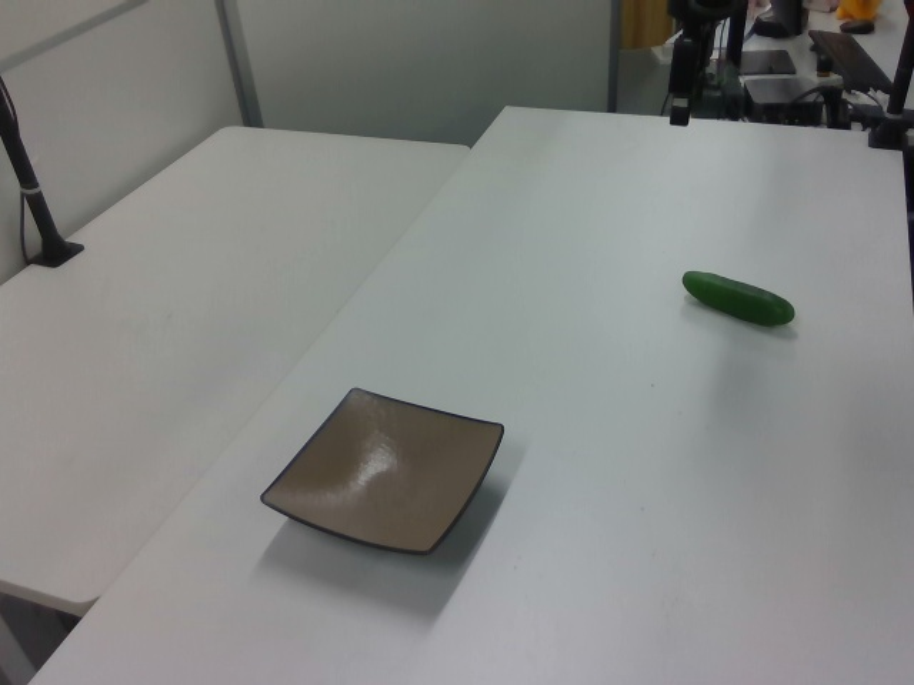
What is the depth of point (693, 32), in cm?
98.0
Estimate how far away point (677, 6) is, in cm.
97.7
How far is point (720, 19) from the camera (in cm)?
97.4
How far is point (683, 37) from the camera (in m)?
0.986
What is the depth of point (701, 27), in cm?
98.4
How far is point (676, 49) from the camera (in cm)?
96.8
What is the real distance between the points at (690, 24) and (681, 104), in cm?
8.8
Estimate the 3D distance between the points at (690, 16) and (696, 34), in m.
0.021
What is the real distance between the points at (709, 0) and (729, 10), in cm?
3.3
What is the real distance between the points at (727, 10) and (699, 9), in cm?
3.6
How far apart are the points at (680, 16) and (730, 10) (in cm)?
5.6
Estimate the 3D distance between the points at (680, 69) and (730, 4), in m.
0.090
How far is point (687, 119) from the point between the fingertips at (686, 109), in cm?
5.1
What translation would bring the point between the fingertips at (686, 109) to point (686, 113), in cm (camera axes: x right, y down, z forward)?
-1.2, 1.8, -4.7
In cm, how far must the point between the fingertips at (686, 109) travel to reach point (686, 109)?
5.3
